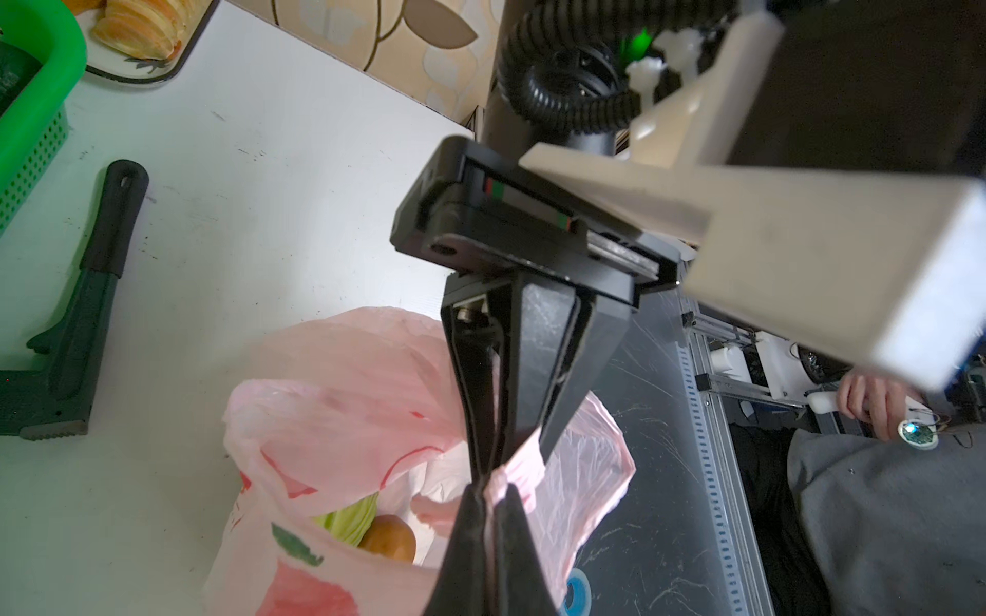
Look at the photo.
Operator: Side of the black tool handle at <125, 187> with respect to the end effector: left or right?
A: right B: left
Robot: B: left
Operator: Looking through the gripper camera, what's the vertical distance between the gripper's aim line and the black tool handle at <125, 187>?
A: down 4.1 cm B: up 4.1 cm
Robot: B: up 4.1 cm
Operator: Could you estimate how far the black tool handle at <125, 187> is from the camera?
A: 30.7 cm B: 60.2 cm
Robot: A: 30.7 cm
